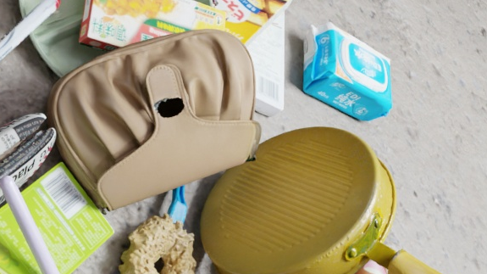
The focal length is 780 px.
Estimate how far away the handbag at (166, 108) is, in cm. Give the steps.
Edge pixels: (57, 148), (255, 77)
Actual span ≈ 20.1 cm
Span in pixels = √((255 − 57)² + (148 − 77)²) = 210 px
Depth = focal length × actual span ÷ span in pixels = 780 × 20.1 ÷ 210 = 74.7 cm
